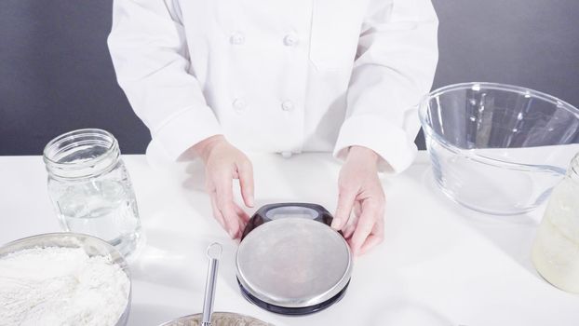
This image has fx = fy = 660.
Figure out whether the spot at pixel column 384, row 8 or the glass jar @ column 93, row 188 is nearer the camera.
The closer one is the glass jar @ column 93, row 188.
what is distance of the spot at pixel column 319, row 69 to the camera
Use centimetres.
Maybe 94.6 cm.
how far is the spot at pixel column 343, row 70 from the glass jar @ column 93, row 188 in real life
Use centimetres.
It's about 39.0 cm.
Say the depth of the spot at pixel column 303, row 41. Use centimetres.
The spot at pixel column 303, row 41 sits about 92.2 cm away.
